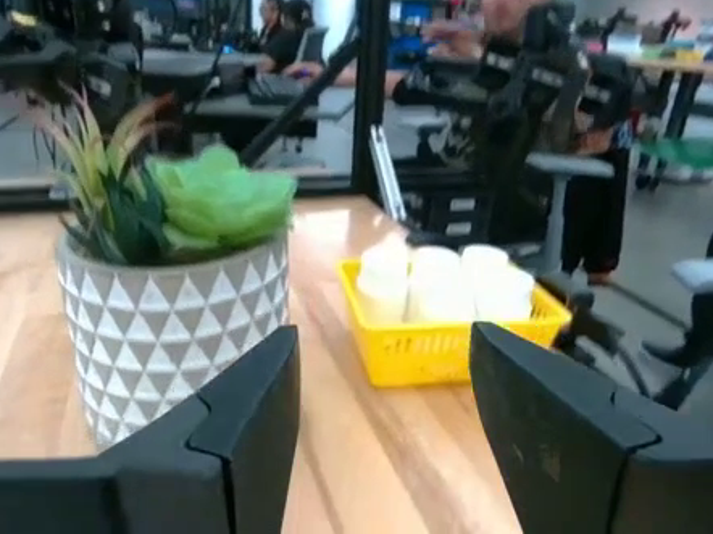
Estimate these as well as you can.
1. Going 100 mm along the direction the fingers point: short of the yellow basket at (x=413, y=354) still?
yes
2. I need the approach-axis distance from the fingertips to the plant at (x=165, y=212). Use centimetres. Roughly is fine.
15 cm
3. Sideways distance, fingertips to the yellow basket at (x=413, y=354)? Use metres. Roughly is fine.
0.04 m to the right
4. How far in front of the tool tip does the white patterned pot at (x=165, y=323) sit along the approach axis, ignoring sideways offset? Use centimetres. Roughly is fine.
13 cm
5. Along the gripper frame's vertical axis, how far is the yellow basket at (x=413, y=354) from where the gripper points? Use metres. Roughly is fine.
0.14 m down
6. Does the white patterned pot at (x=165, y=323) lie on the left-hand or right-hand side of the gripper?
left
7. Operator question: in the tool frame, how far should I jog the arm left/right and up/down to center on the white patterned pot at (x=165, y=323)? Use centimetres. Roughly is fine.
9 cm to the left, 7 cm down
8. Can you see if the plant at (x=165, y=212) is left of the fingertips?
yes
